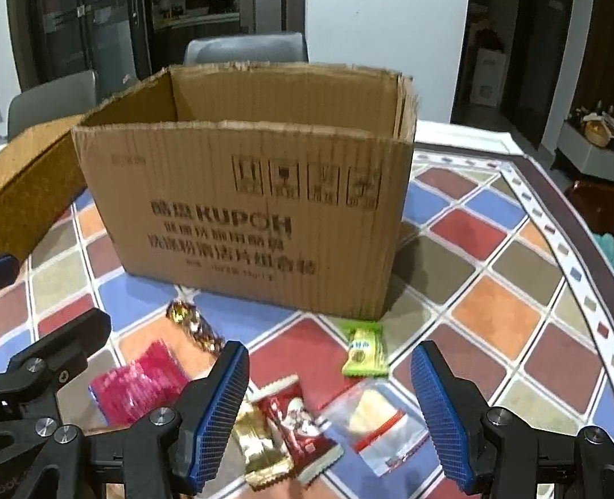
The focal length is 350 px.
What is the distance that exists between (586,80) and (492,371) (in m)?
2.46

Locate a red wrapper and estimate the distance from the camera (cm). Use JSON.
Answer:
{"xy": [297, 421], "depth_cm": 18.8}

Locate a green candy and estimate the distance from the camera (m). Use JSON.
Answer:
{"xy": [366, 347], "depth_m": 0.231}

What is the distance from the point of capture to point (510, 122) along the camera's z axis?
2702mm

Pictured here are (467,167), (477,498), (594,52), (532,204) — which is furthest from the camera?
(594,52)

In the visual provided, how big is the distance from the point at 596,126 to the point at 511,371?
218.0 centimetres

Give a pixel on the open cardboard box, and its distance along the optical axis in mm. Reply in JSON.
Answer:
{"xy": [244, 197], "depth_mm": 203}

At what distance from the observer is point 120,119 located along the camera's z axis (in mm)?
255

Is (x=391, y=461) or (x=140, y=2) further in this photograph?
(x=140, y=2)

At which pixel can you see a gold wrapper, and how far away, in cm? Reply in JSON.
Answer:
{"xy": [256, 447], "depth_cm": 18.3}

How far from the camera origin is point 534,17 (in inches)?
81.12

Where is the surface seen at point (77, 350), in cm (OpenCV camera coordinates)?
(-8.7, 3.7, 10.8)

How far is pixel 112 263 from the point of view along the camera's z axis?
0.32m

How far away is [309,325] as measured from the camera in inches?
10.32

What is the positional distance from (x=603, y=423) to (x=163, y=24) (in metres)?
3.89

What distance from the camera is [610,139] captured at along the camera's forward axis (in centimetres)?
147.1

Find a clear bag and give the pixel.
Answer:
(378, 421)

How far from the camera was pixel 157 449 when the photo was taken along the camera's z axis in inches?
2.60

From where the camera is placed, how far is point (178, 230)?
0.24 m

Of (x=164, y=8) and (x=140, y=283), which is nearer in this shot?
(x=140, y=283)

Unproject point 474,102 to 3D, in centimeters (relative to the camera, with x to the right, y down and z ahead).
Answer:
(162.8, -146.2, 297.2)

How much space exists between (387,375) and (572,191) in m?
0.58
